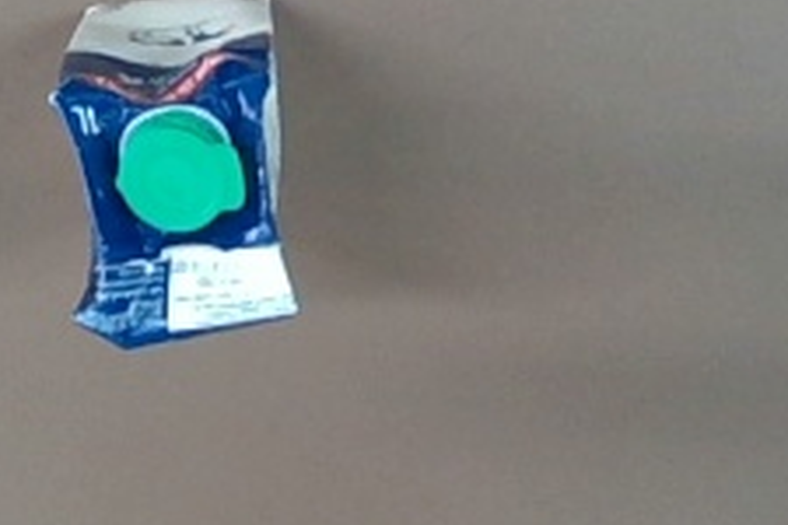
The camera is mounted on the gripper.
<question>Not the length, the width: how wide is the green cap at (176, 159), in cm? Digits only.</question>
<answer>3.3</answer>
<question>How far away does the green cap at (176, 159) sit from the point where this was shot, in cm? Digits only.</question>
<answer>36.5</answer>
